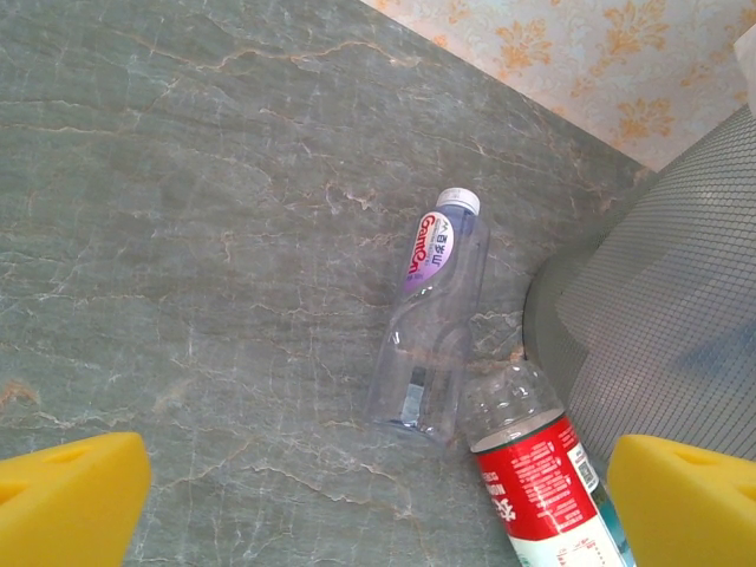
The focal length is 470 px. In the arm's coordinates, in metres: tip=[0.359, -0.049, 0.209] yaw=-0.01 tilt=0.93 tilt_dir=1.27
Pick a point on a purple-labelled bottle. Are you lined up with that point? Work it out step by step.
Purple-labelled bottle: pixel (436, 320)
Spot straight below the gripper: (256, 480)
Gap right in the image: about 0.097 m
Gap up in the image: about 0.092 m
Image right, in the arm's axes = (cos(yaw), sin(yaw)) = (cos(-0.01), sin(-0.01)) = (1.000, -0.010)
Image up, in the arm's axes = (-sin(yaw), cos(yaw)) = (0.010, 1.000)
Move = gap right * image right + gap up * image up = 0.097 * (1.000, -0.010) + 0.092 * (0.010, 1.000) = (0.098, 0.091) m
Goal = tip + move = (0.359, -0.049) + (0.098, 0.091) = (0.457, 0.042) m
Distance to move = sqrt(0.098^2 + 0.091^2) = 0.134 m
Lined up (within 0.02 m)? 0.134 >= 0.02, so no
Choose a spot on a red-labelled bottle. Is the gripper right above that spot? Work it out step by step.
Red-labelled bottle: pixel (542, 478)
Spot straight below the gripper: (256, 480)
Gap right in the image: about 0.151 m
Gap up in the image: about 0.000 m
Image right, in the arm's axes = (cos(yaw), sin(yaw)) = (cos(-0.01), sin(-0.01)) = (1.000, -0.010)
Image up, in the arm's axes = (-sin(yaw), cos(yaw)) = (0.010, 1.000)
Move = gap right * image right + gap up * image up = 0.151 * (1.000, -0.010) + 0.000 * (0.010, 1.000) = (0.151, -0.002) m
Goal = tip + move = (0.359, -0.049) + (0.151, -0.002) = (0.510, -0.051) m
Distance to move = sqrt(0.151^2 + (-0.002)^2) = 0.151 m
Lined up (within 0.02 m)? 0.151 >= 0.02, so no
